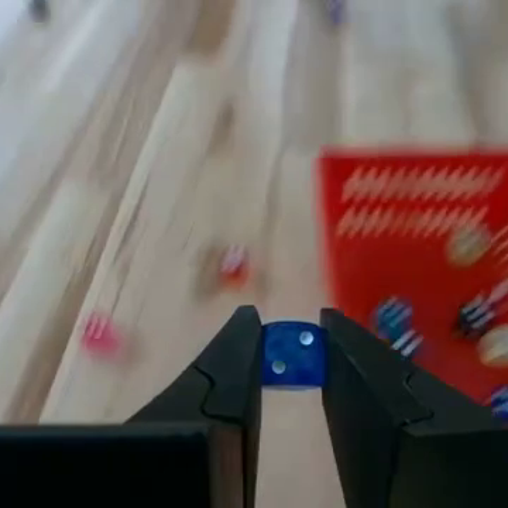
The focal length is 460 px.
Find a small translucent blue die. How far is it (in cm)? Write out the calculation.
Location: (294, 361)
Endpoints: (294, 322), (294, 388)
Size in pixels = 388 - 322 = 66 px
Physical size ≈ 1.3 cm
Depth = focal length · physical size / size in pixels = 460 · 1.3 / 66 = 9.1 cm
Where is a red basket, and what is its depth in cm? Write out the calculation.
Location: (398, 196)
Endpoints: (500, 153), (500, 384)
Size in pixels = 384 - 153 = 231 px
Physical size ≈ 11.1 cm
Depth = focal length · physical size / size in pixels = 460 · 11.1 / 231 = 22.1 cm
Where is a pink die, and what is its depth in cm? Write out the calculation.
Location: (99, 332)
Endpoints: (100, 313), (100, 353)
Size in pixels = 353 - 313 = 40 px
Physical size ≈ 2.1 cm
Depth = focal length · physical size / size in pixels = 460 · 2.1 / 40 = 24.1 cm
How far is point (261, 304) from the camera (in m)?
0.24
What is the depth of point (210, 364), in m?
0.08
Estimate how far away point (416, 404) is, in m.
0.06
